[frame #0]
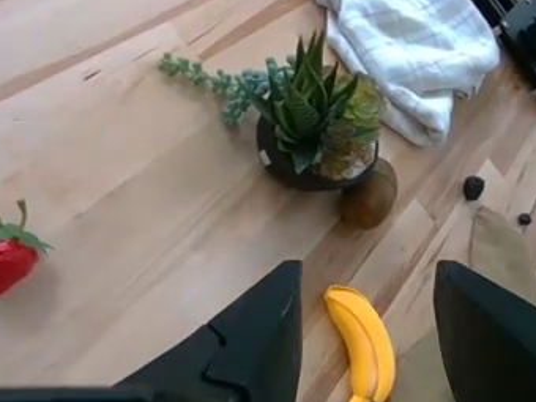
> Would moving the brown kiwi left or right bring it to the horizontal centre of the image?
Left
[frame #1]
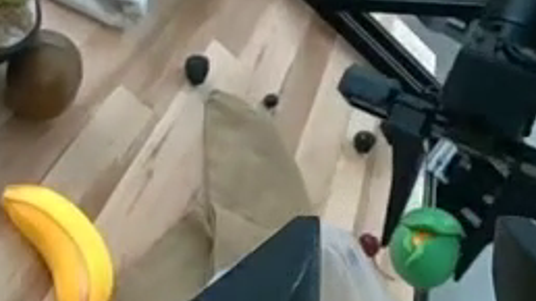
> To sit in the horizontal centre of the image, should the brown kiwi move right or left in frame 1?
Right
